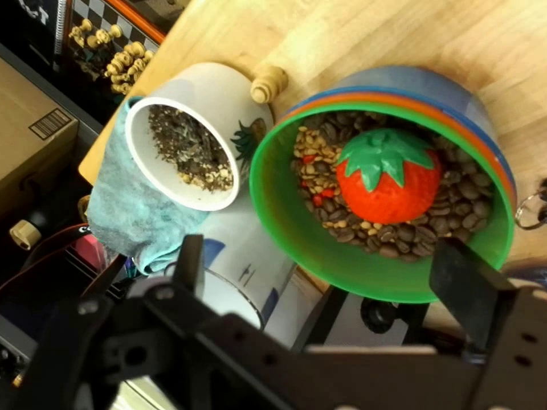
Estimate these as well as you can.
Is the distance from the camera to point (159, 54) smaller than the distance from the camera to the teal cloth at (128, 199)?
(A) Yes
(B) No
(A)
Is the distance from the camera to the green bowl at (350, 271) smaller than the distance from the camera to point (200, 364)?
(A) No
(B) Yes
(A)
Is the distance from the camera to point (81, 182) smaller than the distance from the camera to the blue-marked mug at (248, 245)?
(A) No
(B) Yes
(A)
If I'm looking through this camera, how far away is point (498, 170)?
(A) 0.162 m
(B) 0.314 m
(A)
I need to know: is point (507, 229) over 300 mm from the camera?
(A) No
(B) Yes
(A)
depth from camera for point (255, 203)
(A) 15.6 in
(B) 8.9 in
(B)
